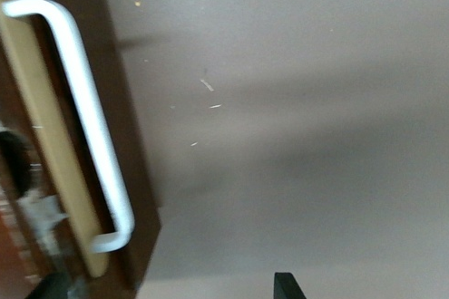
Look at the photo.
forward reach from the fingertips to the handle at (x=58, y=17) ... 1.5 in
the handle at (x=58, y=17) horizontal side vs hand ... Left
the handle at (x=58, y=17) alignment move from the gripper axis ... 2.5 in left, 5.2 in up
